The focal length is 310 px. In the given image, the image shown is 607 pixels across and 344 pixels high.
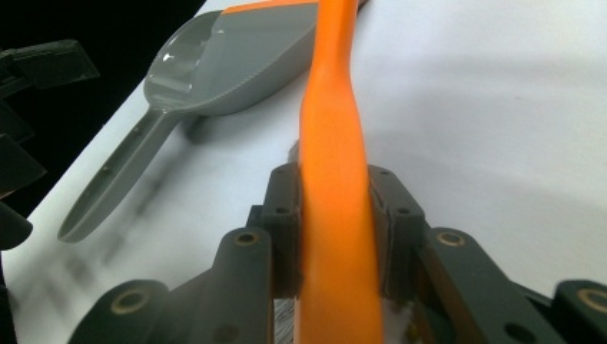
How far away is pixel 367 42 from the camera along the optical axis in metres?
0.201

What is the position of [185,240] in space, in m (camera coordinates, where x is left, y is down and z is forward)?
(0.074, 0.043, 0.195)

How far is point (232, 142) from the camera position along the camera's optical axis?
219mm

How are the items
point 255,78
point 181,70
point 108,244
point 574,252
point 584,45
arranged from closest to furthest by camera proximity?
point 574,252 < point 584,45 < point 255,78 < point 108,244 < point 181,70

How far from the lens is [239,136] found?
0.714ft

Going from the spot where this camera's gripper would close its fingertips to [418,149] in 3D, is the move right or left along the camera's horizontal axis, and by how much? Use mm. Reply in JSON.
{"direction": "right", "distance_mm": 46}

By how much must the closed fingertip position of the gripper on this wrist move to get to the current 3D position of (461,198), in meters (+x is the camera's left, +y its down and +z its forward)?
(-0.056, 0.005, 0.013)

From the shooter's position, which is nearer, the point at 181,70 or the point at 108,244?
the point at 108,244

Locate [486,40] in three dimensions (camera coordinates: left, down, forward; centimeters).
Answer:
(-9.3, -6.6, 15.7)

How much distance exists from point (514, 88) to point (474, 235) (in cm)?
7.1

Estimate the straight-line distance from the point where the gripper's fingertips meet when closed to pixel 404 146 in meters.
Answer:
0.058

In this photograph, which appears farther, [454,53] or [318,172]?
[454,53]

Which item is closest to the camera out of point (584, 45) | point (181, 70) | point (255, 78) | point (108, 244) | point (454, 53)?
point (584, 45)

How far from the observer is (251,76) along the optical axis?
192 mm

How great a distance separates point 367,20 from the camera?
212 mm

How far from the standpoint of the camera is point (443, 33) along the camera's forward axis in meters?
0.173

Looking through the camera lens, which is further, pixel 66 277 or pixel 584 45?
pixel 66 277

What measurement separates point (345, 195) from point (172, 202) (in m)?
0.170

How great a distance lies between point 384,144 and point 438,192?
0.038 meters

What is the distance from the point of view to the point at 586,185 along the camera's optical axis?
108mm

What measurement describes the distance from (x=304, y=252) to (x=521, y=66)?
0.135 m

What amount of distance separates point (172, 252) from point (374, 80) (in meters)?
0.162

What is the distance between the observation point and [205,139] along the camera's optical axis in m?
0.237

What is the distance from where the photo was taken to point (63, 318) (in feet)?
0.711

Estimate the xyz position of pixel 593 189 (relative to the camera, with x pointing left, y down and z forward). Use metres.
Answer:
(-0.100, 0.006, 0.106)

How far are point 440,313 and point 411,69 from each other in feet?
0.468

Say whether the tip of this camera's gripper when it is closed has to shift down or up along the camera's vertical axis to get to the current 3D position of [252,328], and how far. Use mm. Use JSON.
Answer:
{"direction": "down", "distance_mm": 17}
